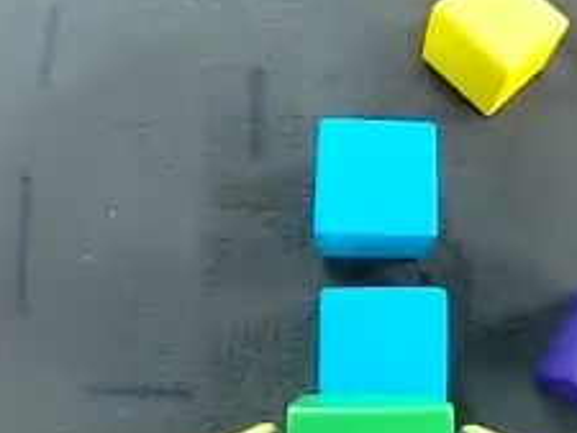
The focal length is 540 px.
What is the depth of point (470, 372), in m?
0.153
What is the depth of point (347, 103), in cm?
17.0
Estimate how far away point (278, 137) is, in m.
0.167
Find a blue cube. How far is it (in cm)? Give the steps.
Position in the image: (375, 165)
Edges: (316, 188), (437, 188)
Apparent span = 437 - 316 = 121 px
True span: about 3.0 cm
Depth = focal length * true span / apparent span = 540 * 3.0 / 121 = 13.4 cm
